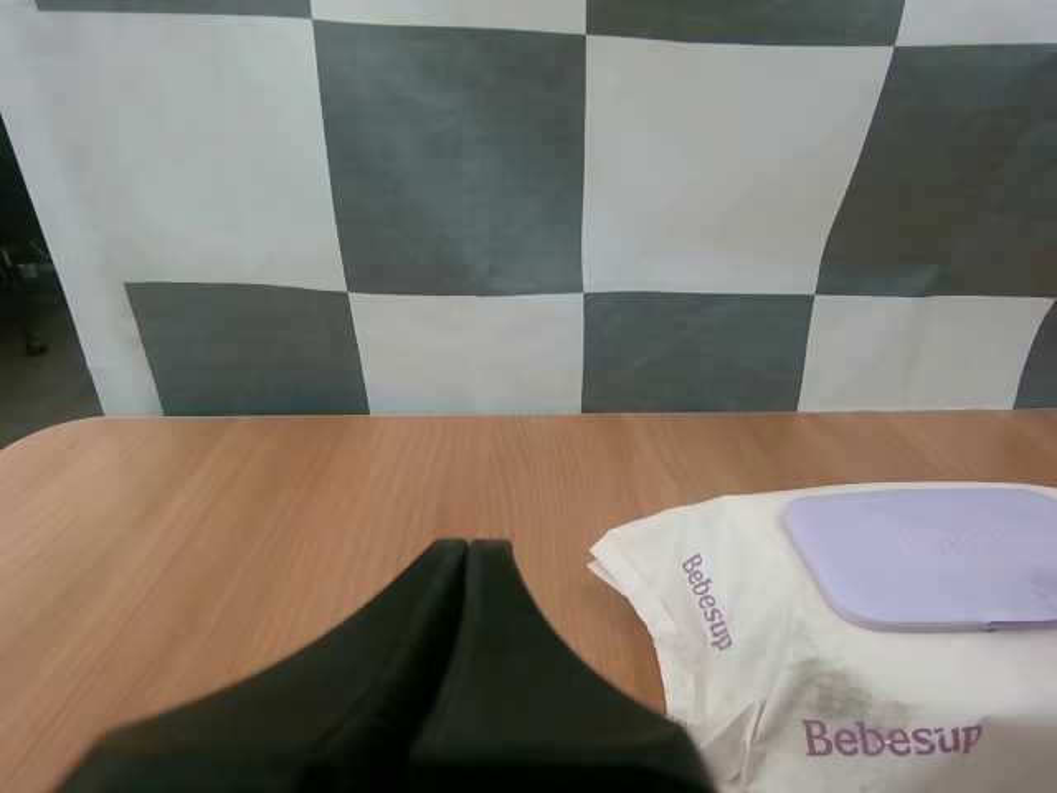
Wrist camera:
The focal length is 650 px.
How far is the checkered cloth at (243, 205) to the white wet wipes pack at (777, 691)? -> The distance is about 388 millimetres.
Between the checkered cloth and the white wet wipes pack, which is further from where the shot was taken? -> Probably the checkered cloth.
